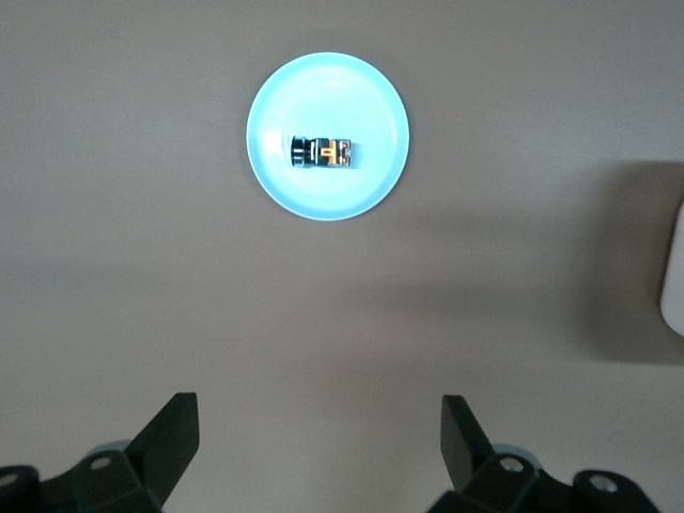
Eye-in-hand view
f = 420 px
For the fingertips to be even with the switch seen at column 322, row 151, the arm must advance 0.305 m.
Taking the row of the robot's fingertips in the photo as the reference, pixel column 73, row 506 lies below it.
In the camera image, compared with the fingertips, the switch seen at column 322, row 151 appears higher.
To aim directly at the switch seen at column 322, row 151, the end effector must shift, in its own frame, up.
